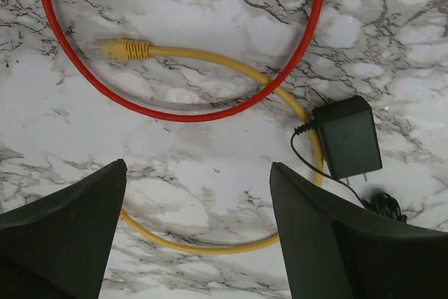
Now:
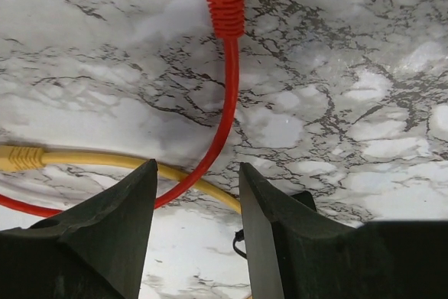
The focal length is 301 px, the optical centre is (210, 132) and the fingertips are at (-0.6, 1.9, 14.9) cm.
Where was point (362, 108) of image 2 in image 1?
[410, 13]
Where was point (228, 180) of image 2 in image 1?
[293, 80]
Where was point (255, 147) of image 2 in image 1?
[320, 46]
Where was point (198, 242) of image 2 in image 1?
[255, 149]
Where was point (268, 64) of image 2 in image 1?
out of view
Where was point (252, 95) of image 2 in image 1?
out of view
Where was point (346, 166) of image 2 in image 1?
[393, 70]
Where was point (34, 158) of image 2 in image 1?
[144, 47]
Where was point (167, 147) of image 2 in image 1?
[250, 43]
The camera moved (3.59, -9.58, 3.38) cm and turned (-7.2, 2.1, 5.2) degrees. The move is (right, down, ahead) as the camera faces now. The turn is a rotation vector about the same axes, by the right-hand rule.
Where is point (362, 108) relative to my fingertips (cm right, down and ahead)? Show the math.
Same point in image 1: (410, 13)
Lens distortion: small
With the camera's turn undone = (410, 13) rotated by (7.2, -2.1, -5.2) degrees = (393, -48)
Shift in y = -48 - 108 = -156 px
Pixels from centre = -48 - 132 = -180 px
Depth = (focal length * move down - pixels from centre * move ahead) / shift = (301 * (-9.58) - (-180) * 3.38) / (-156) = (-2883.58 - (-608.4)) / (-156) = -2275.18 / (-156) = 14.6 cm
Right of the camera = (x - centre x) * depth / focal length = (362 - 210) * 14.6 / 301 = 7.4 cm
Down from the camera = (y - centre y) * depth / focal length = (108 - 132) * 14.6 / 301 = -1.2 cm
From the fingertips = (right, down, depth) - fingertips = (7.4, -1.2, 14.6) - (-0.6, 1.9, 14.9) = (8.0, -3.1, -0.3) cm
If I closed now, would that point be between the fingertips? no
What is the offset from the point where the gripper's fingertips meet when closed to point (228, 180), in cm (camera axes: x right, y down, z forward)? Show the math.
Same point in image 1: (293, 80)
Lens distortion: small
With the camera's turn undone = (293, 80) rotated by (7.2, -2.1, -5.2) degrees = (277, 34)
Shift in y = 34 - 180 = -146 px
Pixels from centre = 34 - 132 = -98 px
Depth = (focal length * move down - pixels from centre * move ahead) / shift = (301 * (-9.58) - (-98) * 3.38) / (-146) = (-2883.58 - (-331.24)) / (-146) = -2552.34 / (-146) = 17.5 cm
Right of the camera = (x - centre x) * depth / focal length = (228 - 210) * 17.5 / 301 = 1.0 cm
Down from the camera = (y - centre y) * depth / focal length = (180 - 132) * 17.5 / 301 = 2.8 cm
From the fingertips = (right, down, depth) - fingertips = (1.0, 2.8, 17.5) - (-0.6, 1.9, 14.9) = (1.6, 0.9, 2.6) cm
If I closed now, would that point be between the fingertips? no
